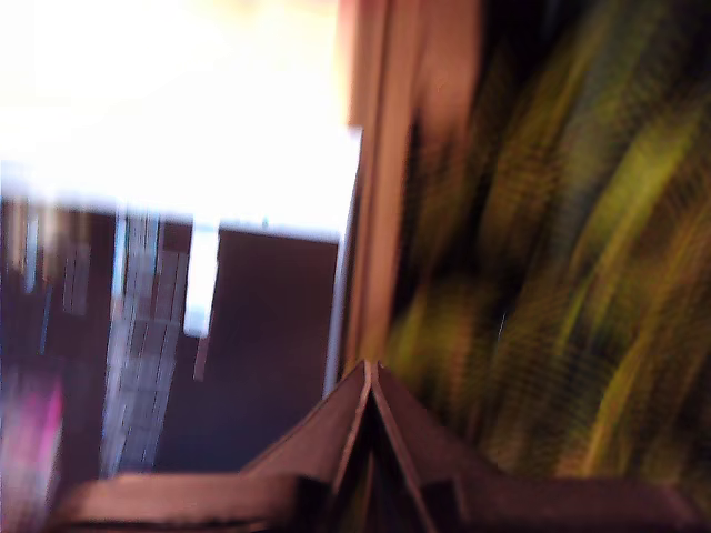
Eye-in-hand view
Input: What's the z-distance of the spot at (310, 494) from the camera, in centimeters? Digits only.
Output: 6.3
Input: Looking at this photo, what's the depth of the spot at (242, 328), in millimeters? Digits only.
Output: 410
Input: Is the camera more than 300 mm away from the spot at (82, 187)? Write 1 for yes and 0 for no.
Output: 1
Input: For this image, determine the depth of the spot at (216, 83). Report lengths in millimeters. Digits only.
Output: 441
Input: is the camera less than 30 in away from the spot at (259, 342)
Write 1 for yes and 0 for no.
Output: 1
